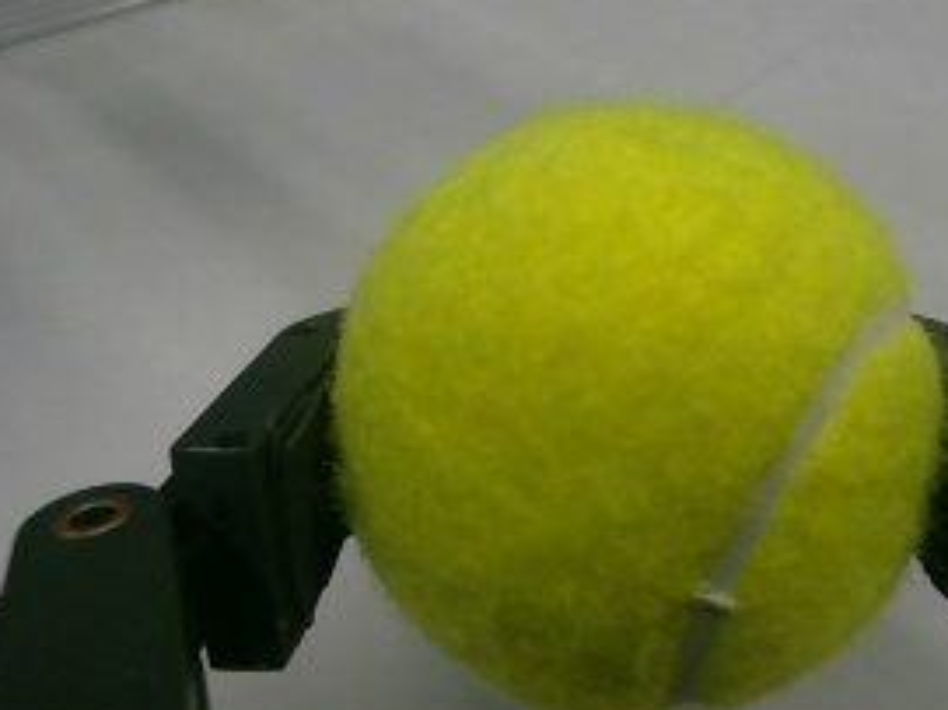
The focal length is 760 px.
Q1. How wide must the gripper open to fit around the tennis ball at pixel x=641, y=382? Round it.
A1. Approx. 5 centimeters

